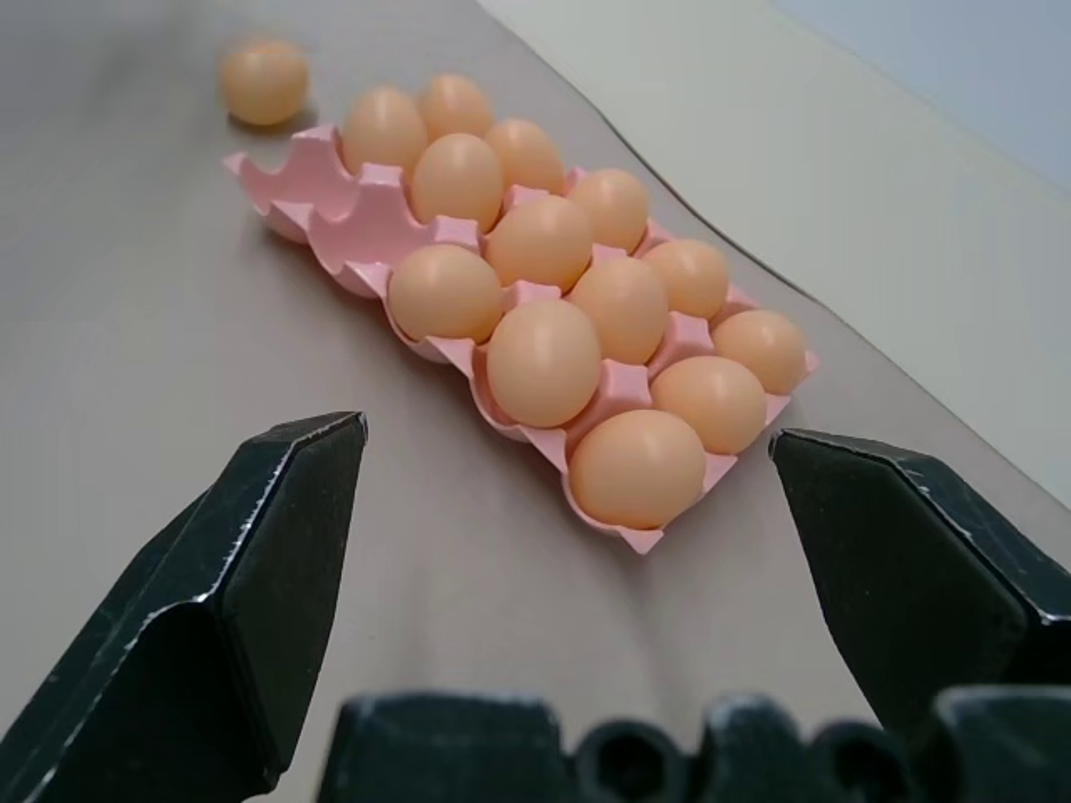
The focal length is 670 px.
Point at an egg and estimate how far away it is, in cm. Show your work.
Location: (544, 360)
Edges: (543, 300), (543, 427)
Apparent size = 427 - 300 = 127 px
Real size ≈ 4.4 cm
Depth = focal length × real size / apparent size = 670 × 4.4 / 127 = 23.2 cm
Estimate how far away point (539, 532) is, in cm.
23.0
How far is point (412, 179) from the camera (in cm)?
28.5
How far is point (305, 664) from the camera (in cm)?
7.4
